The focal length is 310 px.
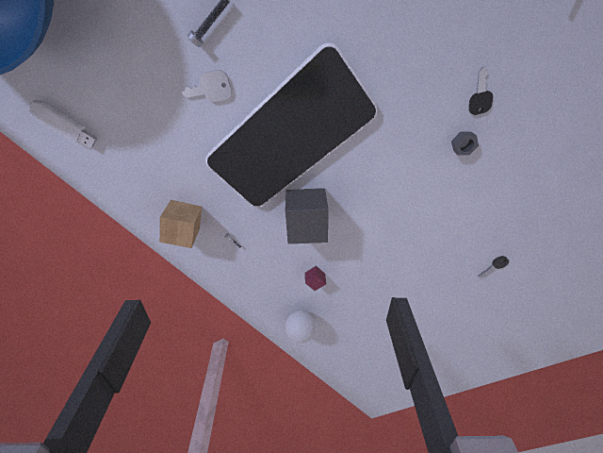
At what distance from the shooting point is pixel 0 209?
1.363m

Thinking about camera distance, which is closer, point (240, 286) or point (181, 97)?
point (181, 97)

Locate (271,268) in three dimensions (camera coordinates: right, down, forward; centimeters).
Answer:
(-3.7, 5.3, 38.5)

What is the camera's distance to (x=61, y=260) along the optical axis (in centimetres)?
154.7

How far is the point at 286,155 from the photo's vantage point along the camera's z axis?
0.944 feet

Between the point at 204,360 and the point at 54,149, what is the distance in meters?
2.134

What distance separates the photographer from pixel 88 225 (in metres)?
1.425

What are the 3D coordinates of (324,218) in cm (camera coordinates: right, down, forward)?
(2.2, -0.8, 29.2)

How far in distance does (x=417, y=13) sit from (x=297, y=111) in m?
0.116

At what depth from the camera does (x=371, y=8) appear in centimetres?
22.9

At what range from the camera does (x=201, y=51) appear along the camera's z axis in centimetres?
24.3

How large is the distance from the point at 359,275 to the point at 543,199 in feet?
0.719

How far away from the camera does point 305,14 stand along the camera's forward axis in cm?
23.1

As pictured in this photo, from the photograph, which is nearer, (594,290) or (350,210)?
(350,210)

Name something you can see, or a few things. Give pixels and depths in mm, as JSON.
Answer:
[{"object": "phone", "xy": [294, 127], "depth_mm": 273}, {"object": "bolt", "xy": [207, 24], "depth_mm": 226}, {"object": "block", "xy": [306, 215], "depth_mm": 289}, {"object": "nut", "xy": [468, 146], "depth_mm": 291}, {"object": "key", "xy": [211, 87], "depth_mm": 256}]

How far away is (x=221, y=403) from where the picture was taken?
249.3 cm

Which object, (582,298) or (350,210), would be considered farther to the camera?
(582,298)

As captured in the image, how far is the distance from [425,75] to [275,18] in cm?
13.1
